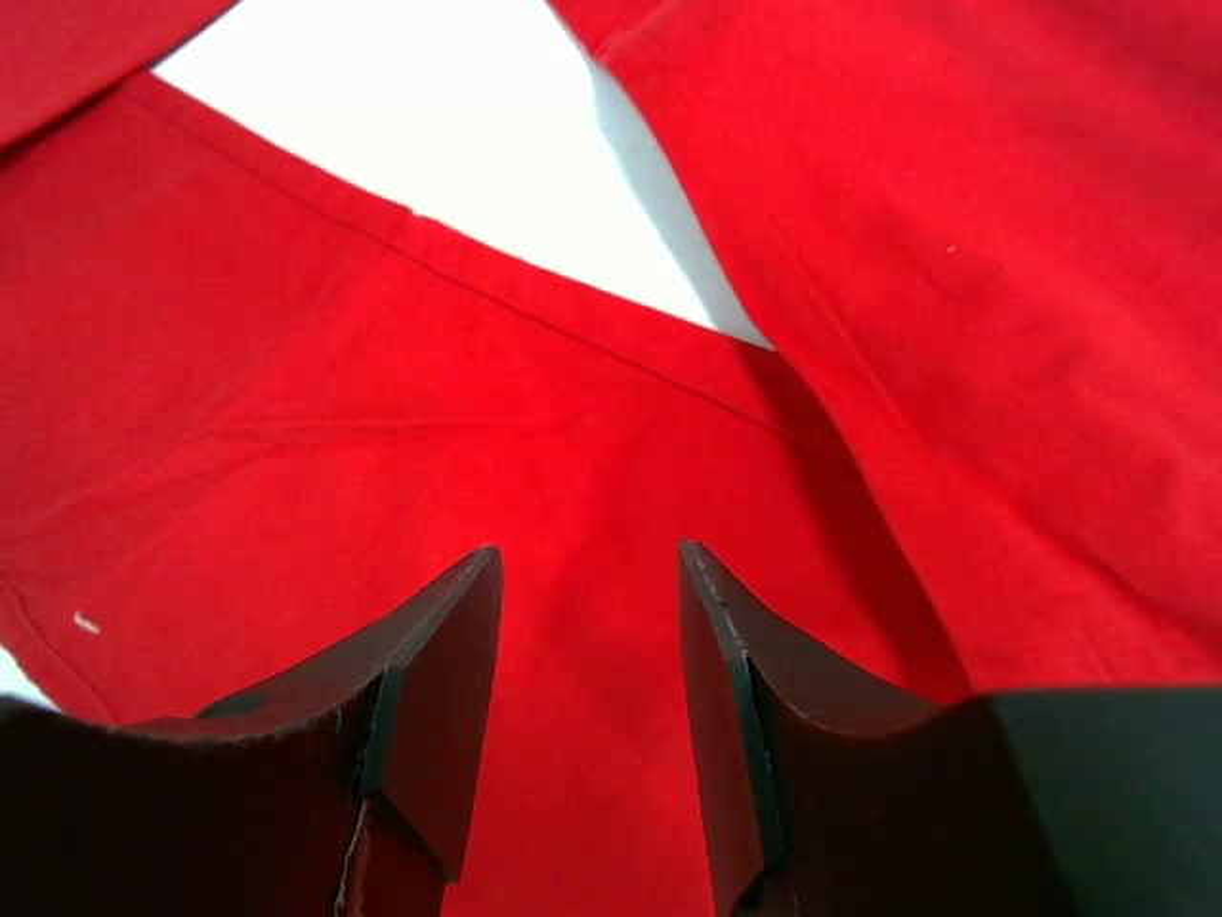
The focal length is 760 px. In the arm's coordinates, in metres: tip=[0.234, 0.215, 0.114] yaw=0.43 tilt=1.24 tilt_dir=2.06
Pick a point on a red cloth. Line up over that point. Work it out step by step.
Red cloth: pixel (957, 201)
Spot straight below the gripper: (645, 628)
Error right in the picture ≈ 0.110 m
Error up in the picture ≈ 0.133 m
Picture right, in the arm's axes = (cos(yaw), sin(yaw)) = (cos(0.43), sin(0.43)) = (0.909, 0.417)
Picture up, in the arm's axes = (-sin(yaw), cos(yaw)) = (-0.417, 0.909)
Move = error right * picture right + error up * picture up = 0.110 * (0.909, 0.417) + 0.133 * (-0.417, 0.909) = (0.045, 0.167) m
Goal = tip + move = (0.234, 0.215) + (0.045, 0.167) = (0.279, 0.382) m
Distance to move = sqrt(0.045^2 + 0.167^2) = 0.173 m
Lined up before moving (within 0.02 m)? 0.173 >= 0.02, so no
